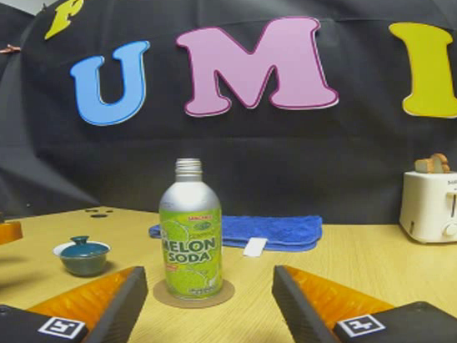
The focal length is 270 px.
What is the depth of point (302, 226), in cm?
51.7
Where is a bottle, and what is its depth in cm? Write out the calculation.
Location: (190, 234)
Opposite edges: (160, 230), (221, 227)
Apparent size = √((221 − 160)² + (230 − 227)²) = 61 px
Physical size ≈ 6.2 cm
Distance from the camera = focal length × physical size / apparent size = 270 × 6.2 / 61 = 27.4 cm
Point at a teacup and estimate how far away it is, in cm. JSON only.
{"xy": [83, 256], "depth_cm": 32.4}
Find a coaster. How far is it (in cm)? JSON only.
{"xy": [196, 303], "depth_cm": 27.0}
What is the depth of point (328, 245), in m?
0.436
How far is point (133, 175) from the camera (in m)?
0.745
